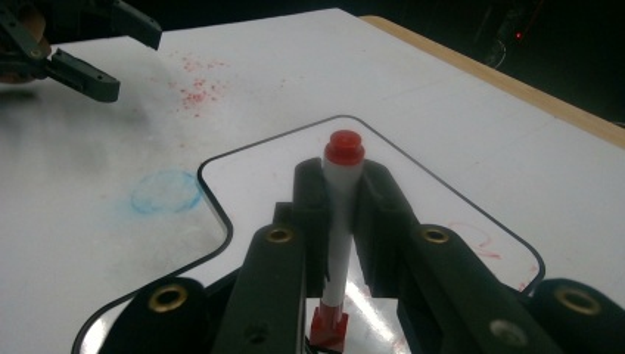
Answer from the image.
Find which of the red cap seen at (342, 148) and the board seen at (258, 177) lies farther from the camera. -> board
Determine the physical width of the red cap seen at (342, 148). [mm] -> 10
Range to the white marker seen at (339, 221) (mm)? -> 95
